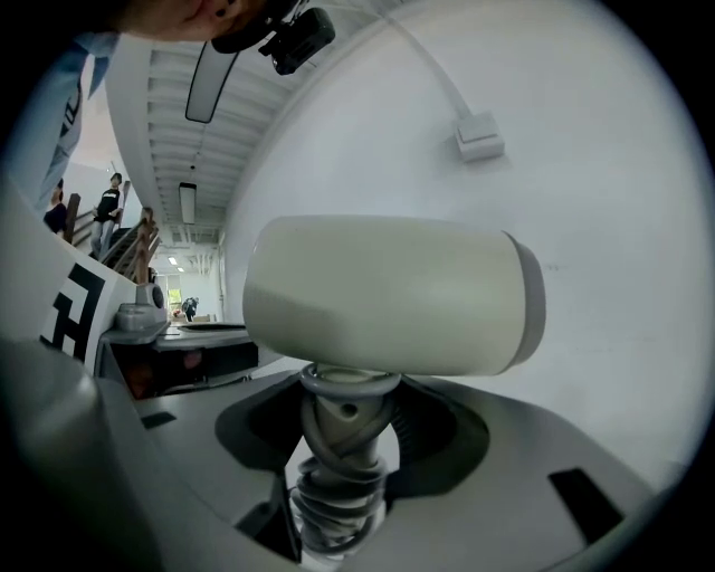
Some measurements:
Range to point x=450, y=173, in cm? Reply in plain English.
The distance from the camera to point x=450, y=173 is 28.6 centimetres.
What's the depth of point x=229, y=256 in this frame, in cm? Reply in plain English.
Relative to the camera, point x=229, y=256 sits at a depth of 190.0 centimetres.
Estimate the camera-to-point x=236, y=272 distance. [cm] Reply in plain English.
Point x=236, y=272 appears at a camera distance of 161.0 centimetres.
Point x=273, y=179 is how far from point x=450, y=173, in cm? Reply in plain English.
The direct distance between point x=450, y=173 and point x=273, y=179 works out to 100.7 centimetres.
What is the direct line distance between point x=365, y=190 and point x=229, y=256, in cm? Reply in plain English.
The vector from point x=365, y=190 to point x=229, y=256 has a length of 225.2 centimetres.
